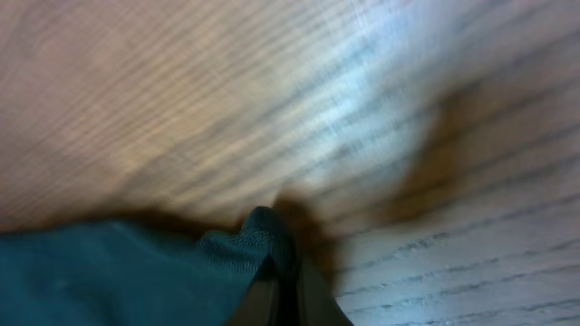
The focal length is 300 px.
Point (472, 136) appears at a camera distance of 89 mm.
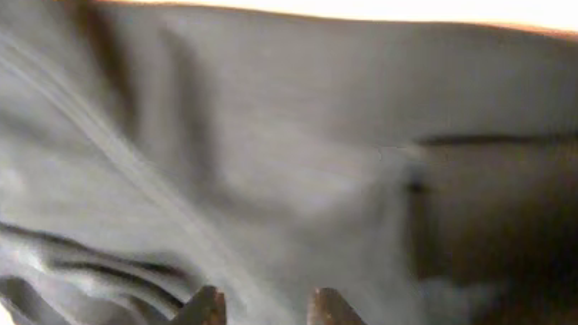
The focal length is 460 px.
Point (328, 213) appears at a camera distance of 132 mm.
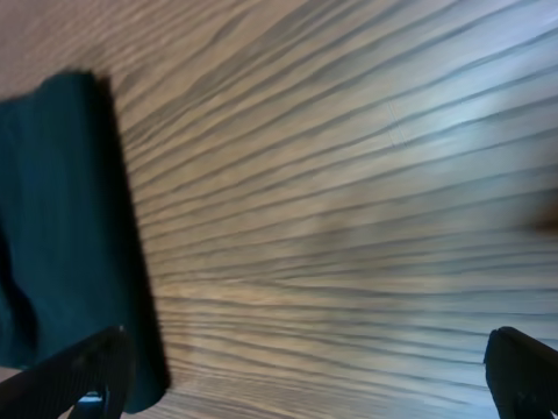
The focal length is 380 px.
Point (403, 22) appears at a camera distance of 127 mm.
